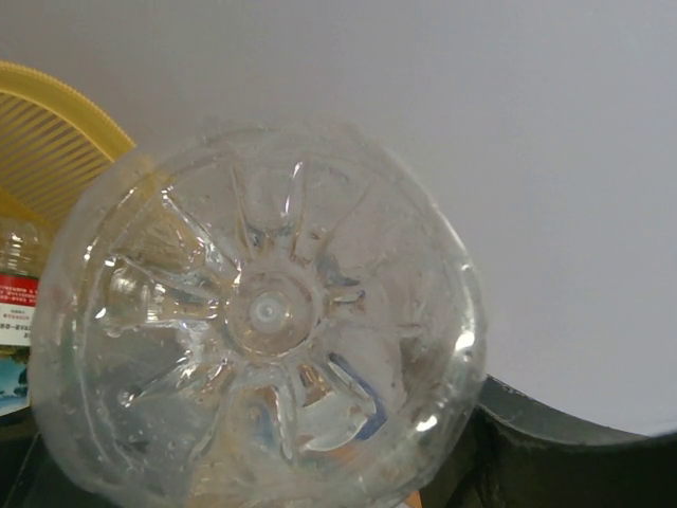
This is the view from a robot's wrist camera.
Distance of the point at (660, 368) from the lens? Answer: ~62.6cm
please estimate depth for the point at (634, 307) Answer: ~52.3cm
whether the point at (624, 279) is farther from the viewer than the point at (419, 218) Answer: yes
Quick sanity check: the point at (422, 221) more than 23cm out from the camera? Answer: yes
